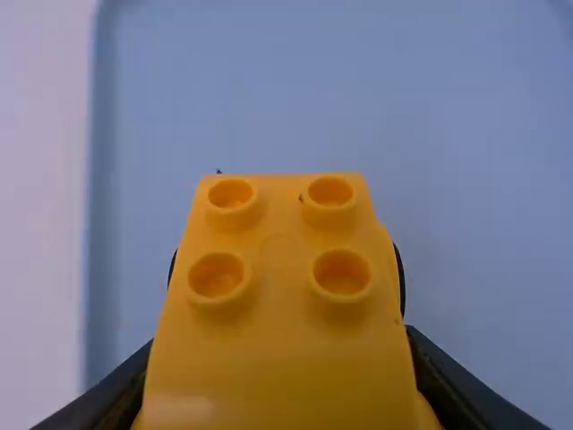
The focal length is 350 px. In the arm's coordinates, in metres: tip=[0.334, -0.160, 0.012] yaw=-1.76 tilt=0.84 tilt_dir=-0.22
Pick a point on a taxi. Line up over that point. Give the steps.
Taxi: at (277, 331)
Spot straight below the gripper: (290, 347)
Offset right in the picture ~ -0.003 m
Offset up in the picture ~ 0.001 m
Picture right, in the arm's axes = (cos(yaw), sin(yaw)) = (cos(-1.76), sin(-1.76)) = (-0.188, -0.982)
Picture up, in the arm's axes = (-sin(yaw), cos(yaw)) = (0.982, -0.188)
Move = offset right * picture right + offset up * picture up = -0.003 * (-0.188, -0.982) + 0.001 * (0.982, -0.188) = (0.002, 0.003) m
Target = tip + move = (0.334, -0.160) + (0.002, 0.003) = (0.336, -0.157) m
Distance to move = sqrt(0.002**2 + 0.003**2) = 0.004 m
Lined up to begin with (within 0.02 m)? 0.004 < 0.02, so yes
